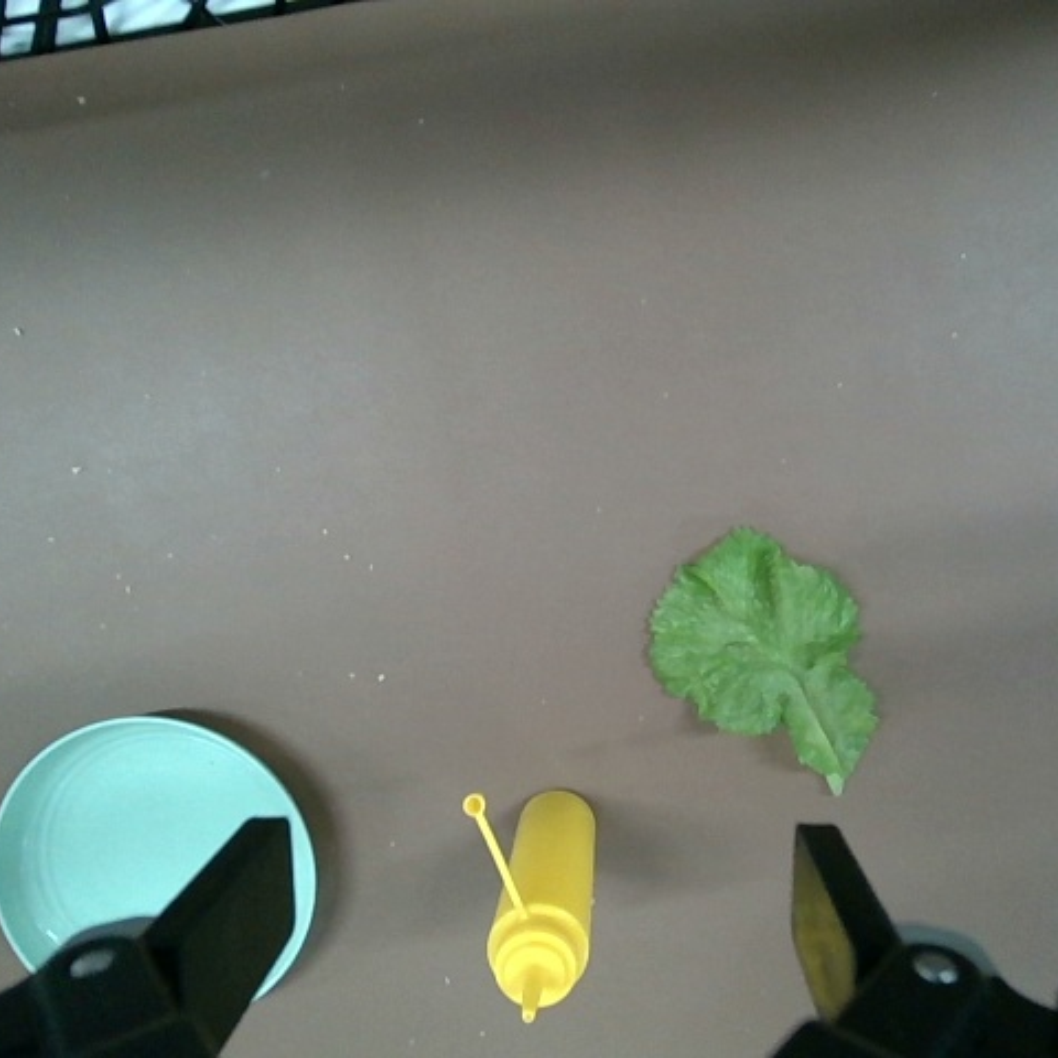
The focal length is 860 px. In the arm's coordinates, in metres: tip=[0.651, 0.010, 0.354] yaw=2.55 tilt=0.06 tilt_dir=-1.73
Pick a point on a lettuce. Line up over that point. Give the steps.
Lettuce: at (763, 653)
Spot straight below the gripper: (599, 595)
Gap right in the picture ≈ 0.097 m
Gap up in the picture ≈ -0.035 m
Picture right, in the arm's axes = (cos(yaw), sin(yaw)) = (cos(2.55), sin(2.55)) = (-0.830, 0.558)
Picture up, in the arm's axes = (-sin(yaw), cos(yaw)) = (-0.558, -0.830)
Move = gap right × picture right + gap up × picture up = 0.097 × (-0.830, 0.558) + (-0.035) × (-0.558, -0.830) = (-0.061, 0.083) m
New position = tip + move = (0.651, 0.010) + (-0.061, 0.083) = (0.590, 0.093) m
Length of the move = √((-0.061)² + 0.083²) = 0.103 m
Lined up before moving (within 0.02 m)? 0.103 ≥ 0.02, so no
